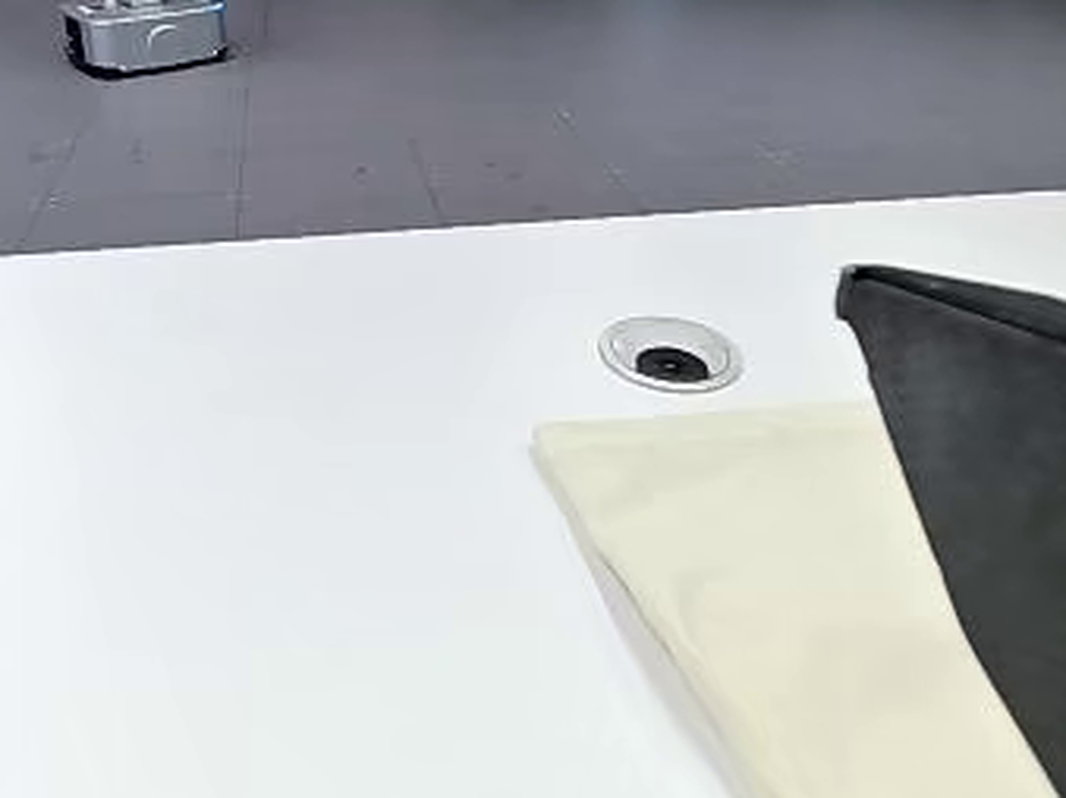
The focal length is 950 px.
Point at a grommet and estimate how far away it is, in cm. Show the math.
Position in the image: (680, 356)
Opposite edges: (602, 355), (737, 355)
Size in the image = 737 - 602 = 135 px
Actual size ≈ 6.1 cm
Depth = focal length × actual size / size in the image = 950 × 6.1 / 135 = 42.9 cm
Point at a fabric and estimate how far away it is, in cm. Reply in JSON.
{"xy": [756, 545], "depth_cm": 32.4}
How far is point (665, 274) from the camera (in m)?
0.50
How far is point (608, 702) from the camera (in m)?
0.27
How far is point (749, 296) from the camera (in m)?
0.47
